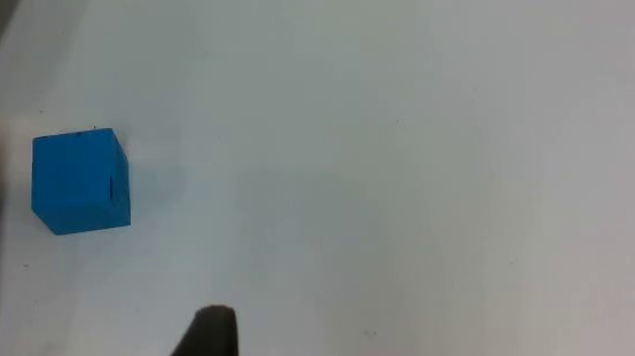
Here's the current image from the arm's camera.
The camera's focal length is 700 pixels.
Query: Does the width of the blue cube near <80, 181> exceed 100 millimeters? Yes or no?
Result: no
